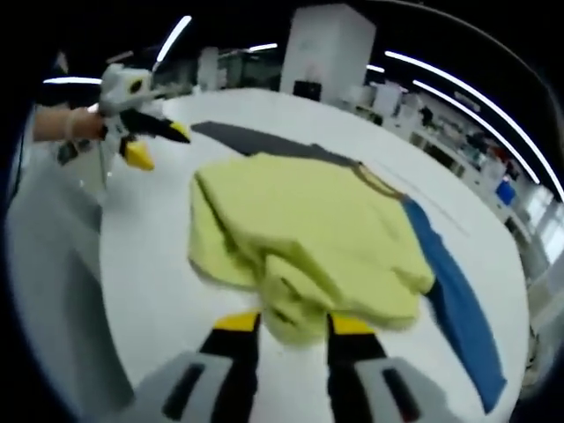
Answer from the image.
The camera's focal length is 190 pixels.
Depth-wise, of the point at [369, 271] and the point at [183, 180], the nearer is the point at [369, 271].
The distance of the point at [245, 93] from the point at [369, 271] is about 143.0 cm.
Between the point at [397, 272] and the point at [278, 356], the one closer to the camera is the point at [278, 356].
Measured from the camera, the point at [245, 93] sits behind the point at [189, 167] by 79.0 cm.
